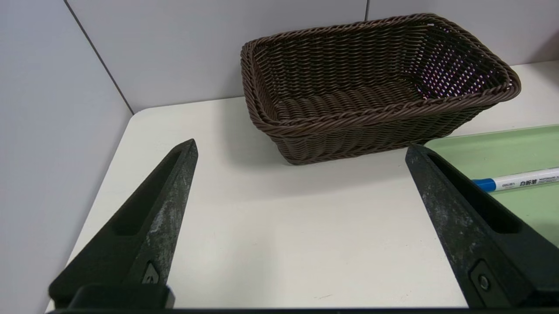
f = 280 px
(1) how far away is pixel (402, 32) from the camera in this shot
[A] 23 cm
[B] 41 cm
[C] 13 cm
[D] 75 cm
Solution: [B]
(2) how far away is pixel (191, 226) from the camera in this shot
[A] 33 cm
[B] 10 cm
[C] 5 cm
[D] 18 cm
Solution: [A]
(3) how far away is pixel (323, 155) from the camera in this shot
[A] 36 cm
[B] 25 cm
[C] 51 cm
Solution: [A]
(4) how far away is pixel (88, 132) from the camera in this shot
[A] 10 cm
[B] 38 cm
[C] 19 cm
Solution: [B]
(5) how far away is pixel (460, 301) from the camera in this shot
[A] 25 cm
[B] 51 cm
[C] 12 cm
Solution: [A]
